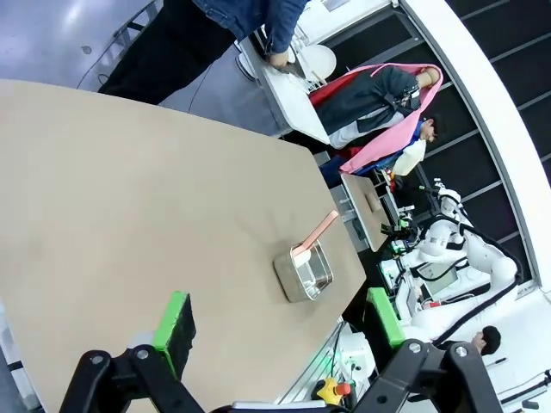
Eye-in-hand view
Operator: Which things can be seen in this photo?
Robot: A metal container with a copper-coloured handle sticking out, a tan table, green-tipped gripper fingers, a white robot arm and several people are in view.
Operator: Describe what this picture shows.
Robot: A gripper with green-tipped fingers is over a tan tabletop holding a small metal container, with people and a white robot arm in the room beyond.
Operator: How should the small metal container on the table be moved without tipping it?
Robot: Grip its sides and keep it level.
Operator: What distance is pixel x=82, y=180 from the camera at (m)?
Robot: 0.36 meters
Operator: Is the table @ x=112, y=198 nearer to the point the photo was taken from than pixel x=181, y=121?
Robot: Yes
